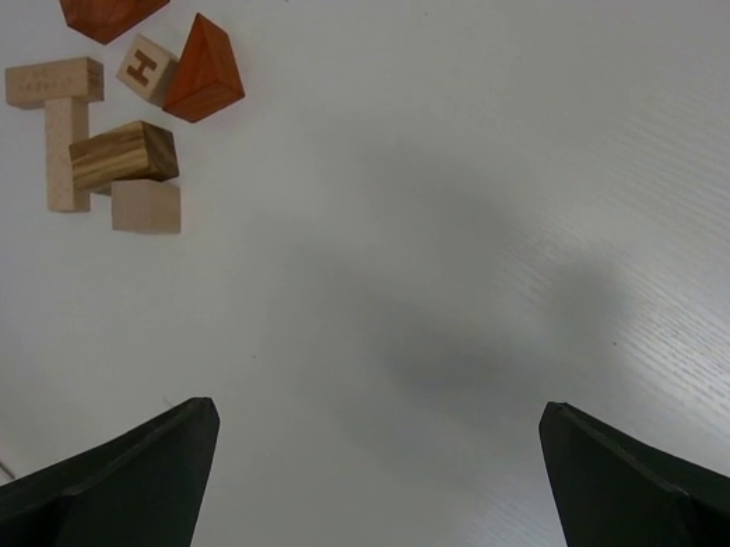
Determine whether the small cube at (144,204) is down or up from the tan block at (70,79) in the image.
a) down
b) up
-> a)
In the photo, does the tan block at (70,79) need to be moved right or left to come in line with the stationary gripper?
a) left
b) right
-> b)
To avoid the small cube at (144,204), does the gripper go right or left?
a) left
b) right
-> b)
